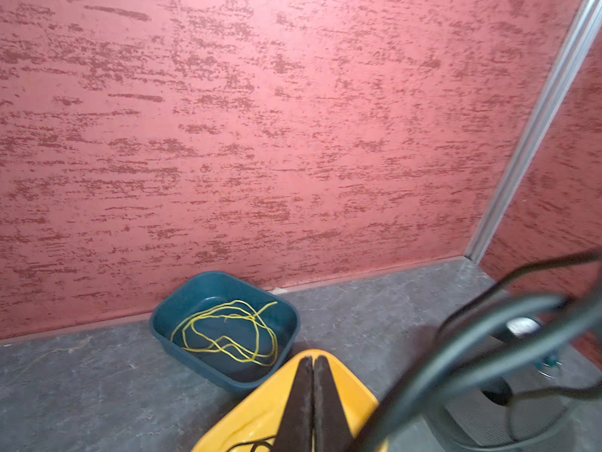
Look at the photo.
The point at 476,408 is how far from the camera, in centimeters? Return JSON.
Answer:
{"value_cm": 36.3}
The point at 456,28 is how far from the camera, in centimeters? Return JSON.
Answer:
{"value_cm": 43.9}
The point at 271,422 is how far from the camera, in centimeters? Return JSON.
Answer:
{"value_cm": 38.9}
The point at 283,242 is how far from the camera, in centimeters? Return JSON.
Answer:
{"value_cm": 56.8}
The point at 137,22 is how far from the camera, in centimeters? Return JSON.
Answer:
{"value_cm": 32.7}
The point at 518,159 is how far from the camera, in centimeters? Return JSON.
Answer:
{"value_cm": 64.3}
